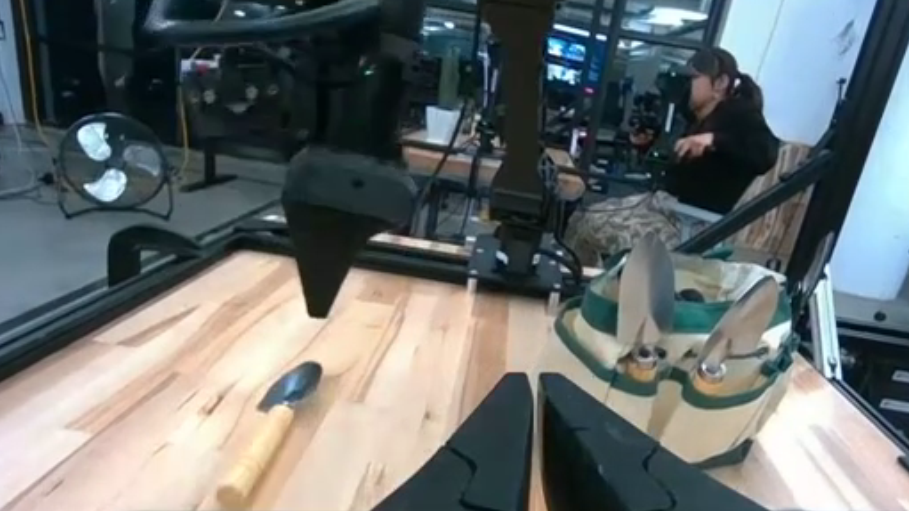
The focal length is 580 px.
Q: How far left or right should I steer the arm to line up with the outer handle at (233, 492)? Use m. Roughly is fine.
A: 0.16 metres left
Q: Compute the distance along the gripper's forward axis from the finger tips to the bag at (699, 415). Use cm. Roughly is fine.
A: 22 centimetres
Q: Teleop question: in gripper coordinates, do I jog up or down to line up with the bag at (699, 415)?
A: down
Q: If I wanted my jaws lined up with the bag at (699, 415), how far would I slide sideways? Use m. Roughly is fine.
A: 0.13 metres right
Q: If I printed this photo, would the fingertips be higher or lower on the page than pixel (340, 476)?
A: higher
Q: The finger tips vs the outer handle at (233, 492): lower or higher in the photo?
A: higher
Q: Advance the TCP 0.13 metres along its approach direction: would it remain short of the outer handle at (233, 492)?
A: yes
